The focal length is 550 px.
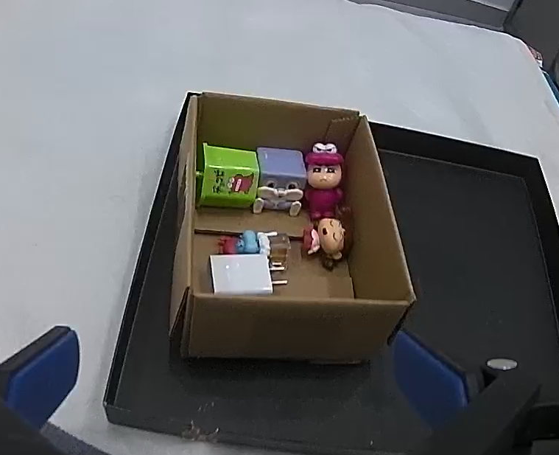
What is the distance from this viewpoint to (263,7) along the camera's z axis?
2.358 feet

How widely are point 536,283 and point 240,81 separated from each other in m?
0.39

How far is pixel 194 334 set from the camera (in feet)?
1.16

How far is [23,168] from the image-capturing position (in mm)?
477

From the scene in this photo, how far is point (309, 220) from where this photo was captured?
487mm

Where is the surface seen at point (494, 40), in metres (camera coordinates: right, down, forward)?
(0.340, -0.287, 0.781)

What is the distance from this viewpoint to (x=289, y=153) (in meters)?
0.48

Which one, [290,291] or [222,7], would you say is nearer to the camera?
[290,291]

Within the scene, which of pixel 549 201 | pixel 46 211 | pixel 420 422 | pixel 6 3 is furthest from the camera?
pixel 6 3

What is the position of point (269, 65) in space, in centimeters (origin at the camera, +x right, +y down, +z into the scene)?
(-1.0, -19.2, 63.8)

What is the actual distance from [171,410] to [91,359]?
0.07 metres

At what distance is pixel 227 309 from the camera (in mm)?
331

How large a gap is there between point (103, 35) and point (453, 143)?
1.404 feet

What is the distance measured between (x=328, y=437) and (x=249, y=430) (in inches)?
2.31

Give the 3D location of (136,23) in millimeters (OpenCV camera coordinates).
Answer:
(-177, -255, 643)

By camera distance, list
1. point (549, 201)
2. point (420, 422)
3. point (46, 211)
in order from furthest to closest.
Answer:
point (549, 201), point (46, 211), point (420, 422)

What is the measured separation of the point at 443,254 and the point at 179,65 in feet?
1.17

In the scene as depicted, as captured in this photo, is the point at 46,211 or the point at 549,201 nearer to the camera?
the point at 46,211

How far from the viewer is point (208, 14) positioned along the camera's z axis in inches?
26.87

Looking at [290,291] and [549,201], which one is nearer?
[290,291]

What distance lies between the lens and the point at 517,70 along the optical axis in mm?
739

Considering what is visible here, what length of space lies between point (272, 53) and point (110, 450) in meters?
0.49

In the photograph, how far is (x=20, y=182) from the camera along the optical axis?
1.533 ft
